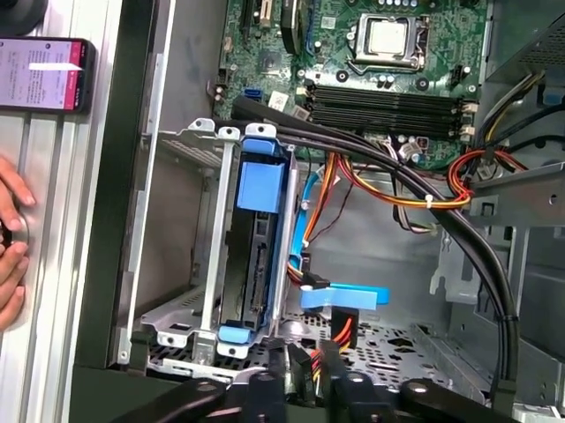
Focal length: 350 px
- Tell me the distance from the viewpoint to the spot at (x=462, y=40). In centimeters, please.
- 32.4 cm
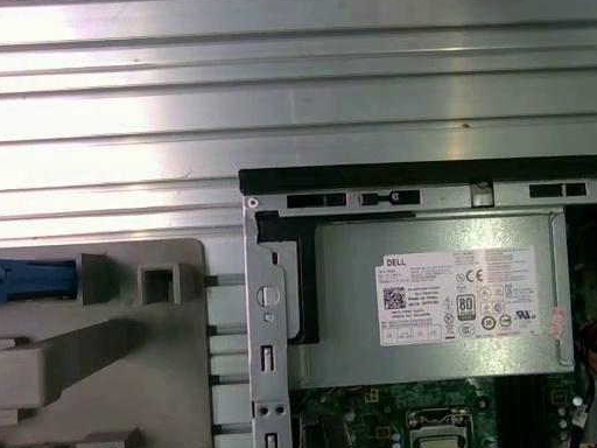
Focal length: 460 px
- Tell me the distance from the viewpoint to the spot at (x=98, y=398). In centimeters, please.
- 35.2 cm
